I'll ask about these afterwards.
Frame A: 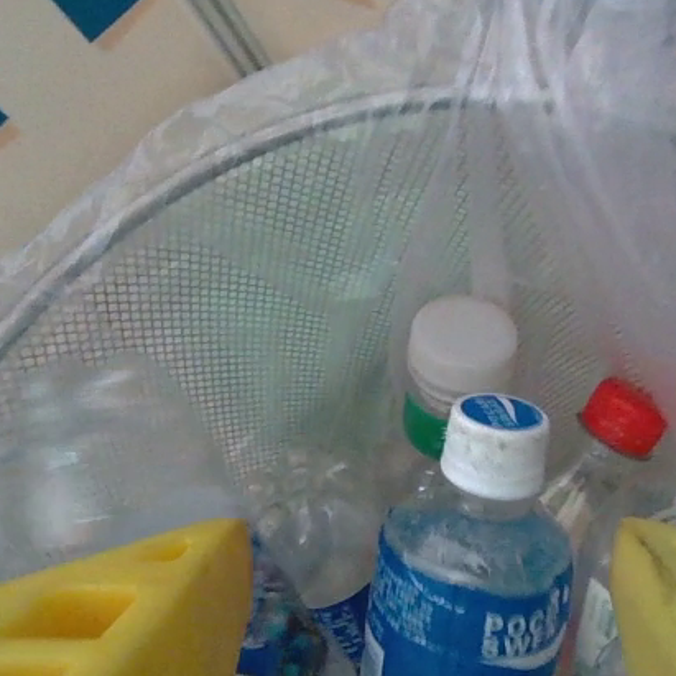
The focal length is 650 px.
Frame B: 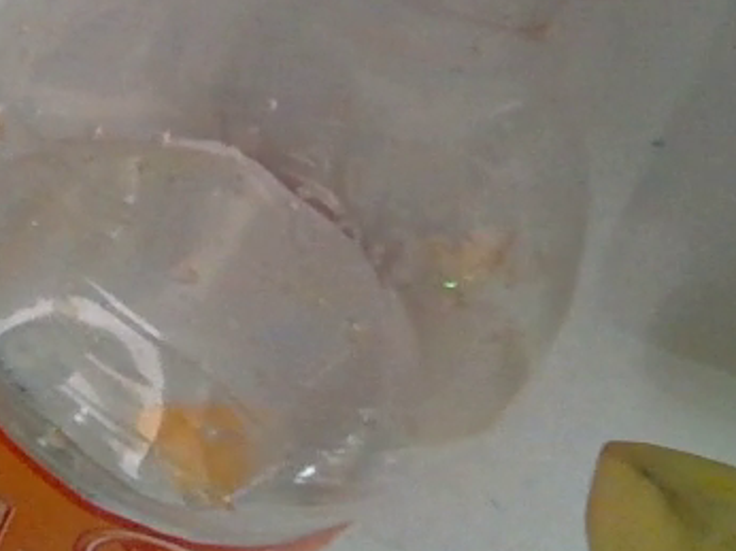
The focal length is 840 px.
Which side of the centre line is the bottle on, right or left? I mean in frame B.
left
